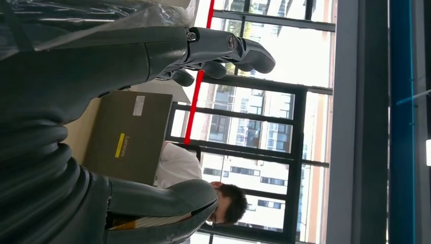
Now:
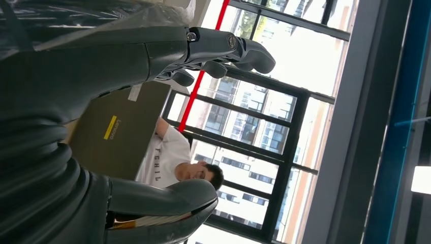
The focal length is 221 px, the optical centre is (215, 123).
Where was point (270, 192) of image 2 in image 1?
[284, 193]
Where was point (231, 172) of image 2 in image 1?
[241, 180]
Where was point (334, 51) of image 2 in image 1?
[322, 42]
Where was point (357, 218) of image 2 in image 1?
[378, 205]
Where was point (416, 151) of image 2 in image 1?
[423, 126]
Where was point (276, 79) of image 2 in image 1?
[271, 80]
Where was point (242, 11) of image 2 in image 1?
[227, 21]
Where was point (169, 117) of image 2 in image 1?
[172, 134]
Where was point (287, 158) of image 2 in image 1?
[296, 156]
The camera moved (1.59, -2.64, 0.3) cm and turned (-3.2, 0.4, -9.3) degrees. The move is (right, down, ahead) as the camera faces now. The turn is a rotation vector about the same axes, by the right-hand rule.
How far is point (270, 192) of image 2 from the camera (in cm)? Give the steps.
In image 1: (284, 193)
Lens distortion: small
Without the rotation = (284, 193) rotated by (3.2, -0.4, 9.3) degrees = (270, 189)
Parallax in y = 189 - 192 = -3 px, too small to triangulate
Depth ≈ 280.5 cm
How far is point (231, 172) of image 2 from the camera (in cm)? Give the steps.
In image 1: (241, 180)
Lens distortion: small
Without the rotation = (241, 180) rotated by (3.2, -0.4, 9.3) degrees = (231, 170)
Parallax in y = 170 - 172 = -2 px, too small to triangulate
Depth ≈ 287.2 cm
